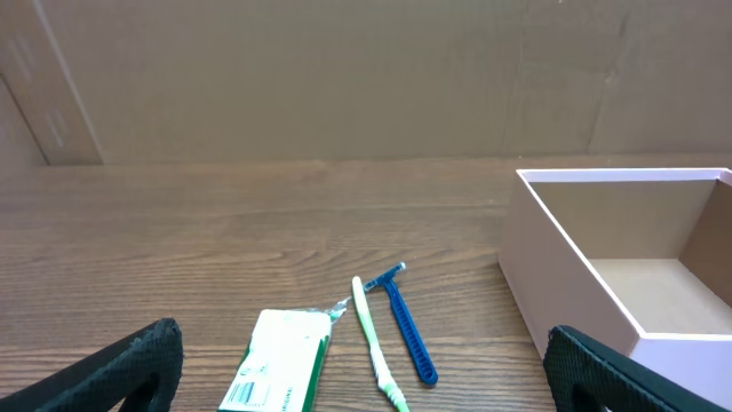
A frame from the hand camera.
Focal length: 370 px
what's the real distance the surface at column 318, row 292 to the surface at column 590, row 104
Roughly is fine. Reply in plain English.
I'd say 20 inches.
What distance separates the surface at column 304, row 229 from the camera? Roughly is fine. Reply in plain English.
Approximately 17 inches.
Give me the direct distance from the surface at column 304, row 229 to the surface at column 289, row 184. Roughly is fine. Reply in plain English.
Just about 5 inches.
